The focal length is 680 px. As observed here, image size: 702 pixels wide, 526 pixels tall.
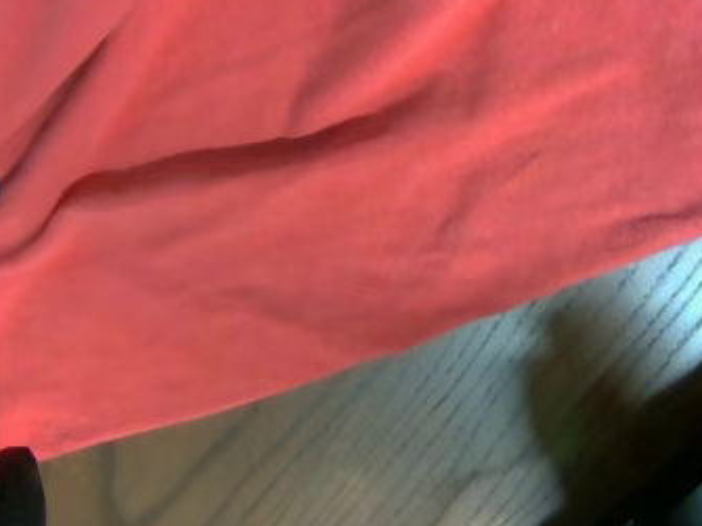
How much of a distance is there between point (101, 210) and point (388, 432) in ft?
0.478

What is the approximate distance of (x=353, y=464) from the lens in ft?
0.972

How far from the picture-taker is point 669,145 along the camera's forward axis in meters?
0.215

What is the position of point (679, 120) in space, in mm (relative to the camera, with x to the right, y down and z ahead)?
(105, -45, 212)

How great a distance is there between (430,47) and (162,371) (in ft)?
0.575

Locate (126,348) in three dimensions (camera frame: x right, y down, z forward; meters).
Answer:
(-0.095, 0.037, 0.293)

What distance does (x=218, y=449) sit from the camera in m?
0.310

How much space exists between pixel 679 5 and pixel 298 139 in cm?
12.9

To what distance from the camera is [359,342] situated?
26.9cm

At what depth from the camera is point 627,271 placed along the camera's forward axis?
0.779 feet

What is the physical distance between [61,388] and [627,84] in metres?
0.264

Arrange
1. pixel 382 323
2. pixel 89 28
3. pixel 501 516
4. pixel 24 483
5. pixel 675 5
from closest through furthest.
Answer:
pixel 24 483 < pixel 675 5 < pixel 89 28 < pixel 382 323 < pixel 501 516

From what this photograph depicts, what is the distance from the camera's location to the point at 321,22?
8.79 inches

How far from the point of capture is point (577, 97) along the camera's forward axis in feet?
0.708

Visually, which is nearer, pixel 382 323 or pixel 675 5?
pixel 675 5

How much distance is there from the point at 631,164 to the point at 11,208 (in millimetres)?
232

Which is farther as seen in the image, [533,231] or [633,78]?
[533,231]

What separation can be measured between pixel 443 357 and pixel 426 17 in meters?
0.127

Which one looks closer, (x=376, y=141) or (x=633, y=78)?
(x=633, y=78)

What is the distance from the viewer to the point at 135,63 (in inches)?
9.40

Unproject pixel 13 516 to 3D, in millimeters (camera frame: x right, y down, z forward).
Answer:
(-44, 33, 90)

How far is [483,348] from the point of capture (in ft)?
0.860

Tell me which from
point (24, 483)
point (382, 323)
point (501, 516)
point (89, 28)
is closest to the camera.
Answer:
point (24, 483)
